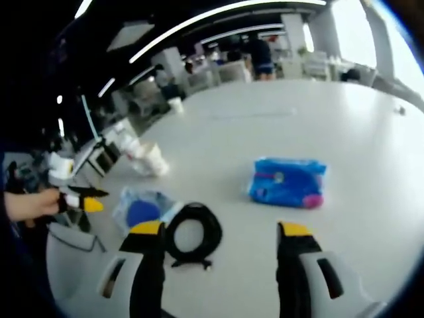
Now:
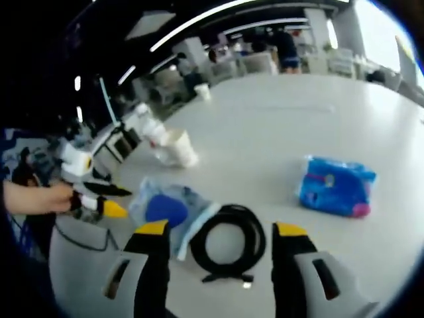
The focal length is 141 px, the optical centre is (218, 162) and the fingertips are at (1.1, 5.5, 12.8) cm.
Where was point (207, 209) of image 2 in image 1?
[172, 208]
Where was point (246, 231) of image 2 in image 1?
[204, 224]
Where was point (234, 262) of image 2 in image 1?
[195, 249]
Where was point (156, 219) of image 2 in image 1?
[144, 220]
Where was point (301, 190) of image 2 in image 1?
[251, 187]
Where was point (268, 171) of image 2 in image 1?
[225, 174]
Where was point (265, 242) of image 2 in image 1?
[221, 232]
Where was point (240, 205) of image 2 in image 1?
[198, 203]
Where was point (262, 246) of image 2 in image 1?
[219, 235]
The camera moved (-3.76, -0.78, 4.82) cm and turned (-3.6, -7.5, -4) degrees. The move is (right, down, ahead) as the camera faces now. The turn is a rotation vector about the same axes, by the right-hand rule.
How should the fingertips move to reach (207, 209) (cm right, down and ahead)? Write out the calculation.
Match in image 1: (172, 208)
Lens distortion: too large to triangulate
Depth ~ 18.9 cm
Right of the camera ~ -1.5 cm
Down from the camera ~ 6.6 cm
From the fingertips = (right, down, depth) - fingertips = (-1.5, 6.6, 18.9) - (1.1, 5.5, 12.8) = (-2.6, 1.1, 6.1) cm
Between the fingers? no
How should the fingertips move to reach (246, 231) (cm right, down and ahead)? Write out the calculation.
Match in image 1: (204, 224)
Lens distortion: too large to triangulate
Depth ~ 17.3 cm
Right of the camera ~ 3.8 cm
Down from the camera ~ 9.4 cm
From the fingertips = (right, down, depth) - fingertips = (3.8, 9.4, 17.3) - (1.1, 5.5, 12.8) = (2.7, 3.9, 4.5) cm
Between the fingers? no
